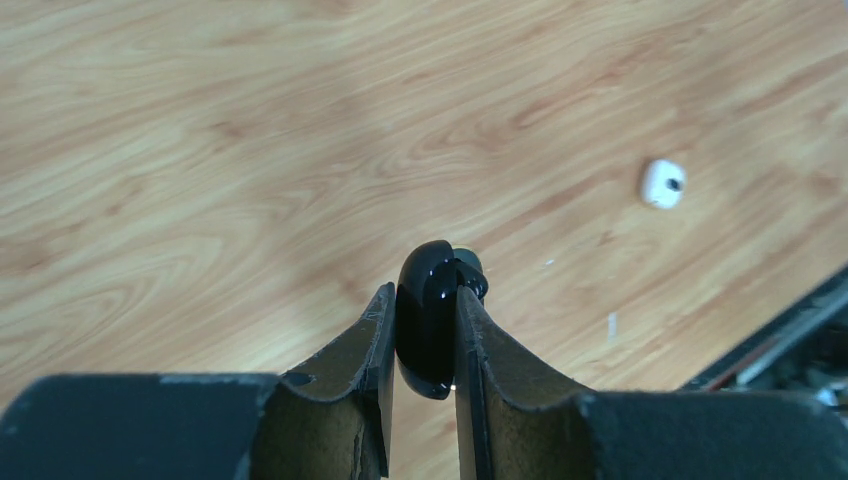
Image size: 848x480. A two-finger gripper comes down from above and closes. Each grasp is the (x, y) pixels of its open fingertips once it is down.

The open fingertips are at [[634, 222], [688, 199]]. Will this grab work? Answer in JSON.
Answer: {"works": false, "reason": "slips"}

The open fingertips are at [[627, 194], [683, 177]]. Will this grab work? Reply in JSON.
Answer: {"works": true}

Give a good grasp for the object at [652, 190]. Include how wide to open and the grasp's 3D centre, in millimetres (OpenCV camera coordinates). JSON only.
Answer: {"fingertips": [[656, 154], [656, 216]], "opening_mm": 72, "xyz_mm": [261, -68, 499]}

